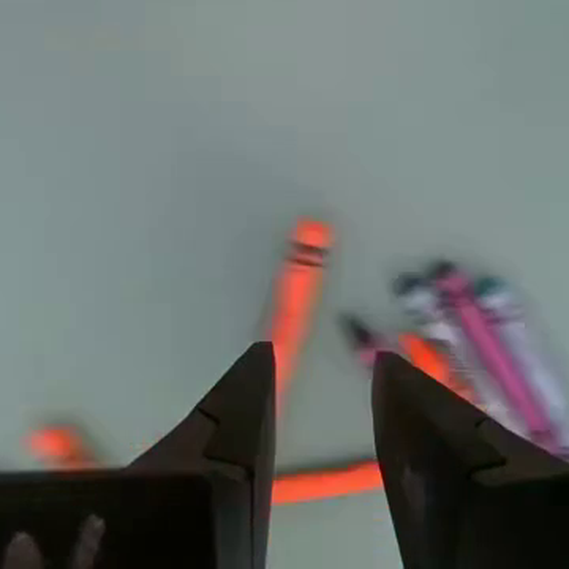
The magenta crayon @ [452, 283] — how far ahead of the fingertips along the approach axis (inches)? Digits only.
1.3

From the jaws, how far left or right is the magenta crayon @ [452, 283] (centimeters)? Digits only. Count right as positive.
3.5

